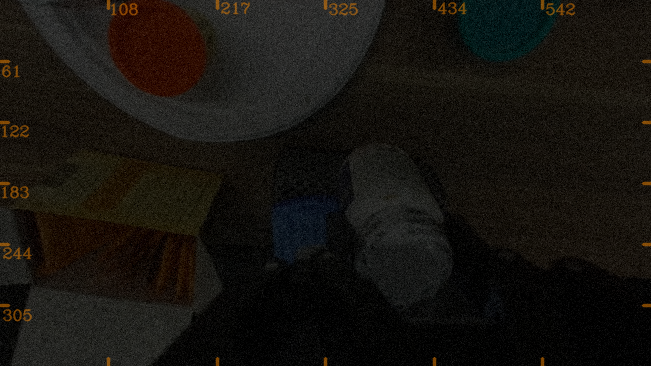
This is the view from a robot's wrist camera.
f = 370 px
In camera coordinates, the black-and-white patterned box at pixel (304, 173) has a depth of 24.7 centimetres.
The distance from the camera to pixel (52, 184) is 24.5 centimetres.
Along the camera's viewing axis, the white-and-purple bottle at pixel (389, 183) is 16.0 centimetres out.
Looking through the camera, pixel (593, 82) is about 26.8 centimetres away.
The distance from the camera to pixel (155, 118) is 25.9 centimetres.
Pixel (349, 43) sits 23.6 centimetres from the camera.
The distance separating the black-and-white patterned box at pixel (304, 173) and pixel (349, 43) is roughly 8.7 centimetres.
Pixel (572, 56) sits 25.9 centimetres from the camera.
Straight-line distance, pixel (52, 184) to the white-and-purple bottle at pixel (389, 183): 22.4 centimetres.
